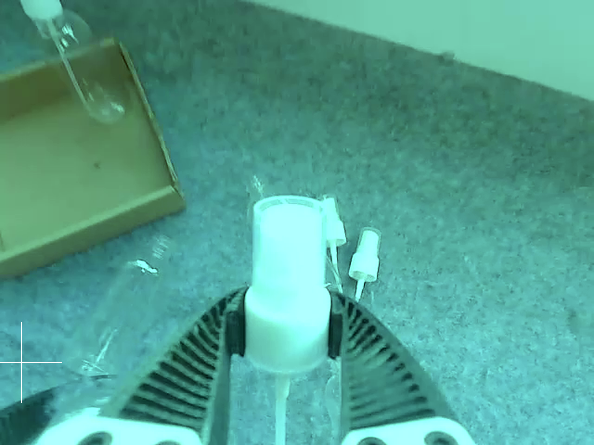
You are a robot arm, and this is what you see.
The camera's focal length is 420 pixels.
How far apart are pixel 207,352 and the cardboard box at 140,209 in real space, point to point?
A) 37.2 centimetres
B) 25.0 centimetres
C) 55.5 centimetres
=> B
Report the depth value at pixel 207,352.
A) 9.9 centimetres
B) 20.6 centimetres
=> A
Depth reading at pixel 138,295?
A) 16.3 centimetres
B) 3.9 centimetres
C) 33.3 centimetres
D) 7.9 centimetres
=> C
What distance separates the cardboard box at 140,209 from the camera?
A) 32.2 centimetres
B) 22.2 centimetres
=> A
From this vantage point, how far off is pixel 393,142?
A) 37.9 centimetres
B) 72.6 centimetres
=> A
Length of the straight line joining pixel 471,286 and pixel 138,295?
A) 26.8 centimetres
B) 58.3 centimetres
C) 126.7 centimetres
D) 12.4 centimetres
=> A
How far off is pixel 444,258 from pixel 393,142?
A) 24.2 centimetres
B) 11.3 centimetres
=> B
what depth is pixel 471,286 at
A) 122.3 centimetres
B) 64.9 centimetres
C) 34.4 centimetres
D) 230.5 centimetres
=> C
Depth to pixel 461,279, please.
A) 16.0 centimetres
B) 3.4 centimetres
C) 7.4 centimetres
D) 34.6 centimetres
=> D
